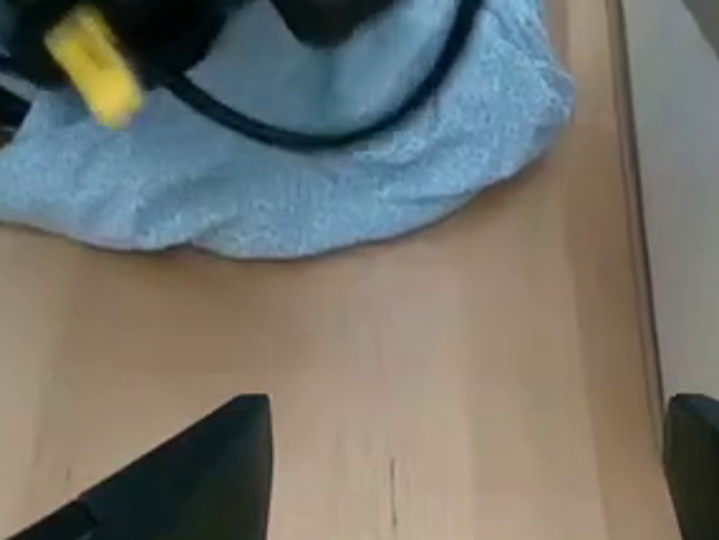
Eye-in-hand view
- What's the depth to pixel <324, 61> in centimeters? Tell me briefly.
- The camera depth at pixel <324, 61> is 31.6cm.
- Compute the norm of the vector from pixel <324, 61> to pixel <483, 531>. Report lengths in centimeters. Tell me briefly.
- A string stretched from pixel <324, 61> to pixel <483, 531> would measure 18.2cm.
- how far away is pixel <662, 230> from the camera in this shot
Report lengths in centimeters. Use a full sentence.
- The distance from the camera to pixel <662, 230> comes out to 32.9cm.
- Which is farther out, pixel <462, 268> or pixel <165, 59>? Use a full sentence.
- Depth comparison of pixel <462, 268> and pixel <165, 59>: the farther is pixel <462, 268>.
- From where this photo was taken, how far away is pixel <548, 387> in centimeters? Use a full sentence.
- The distance from the camera to pixel <548, 387> comes out to 31.2cm.
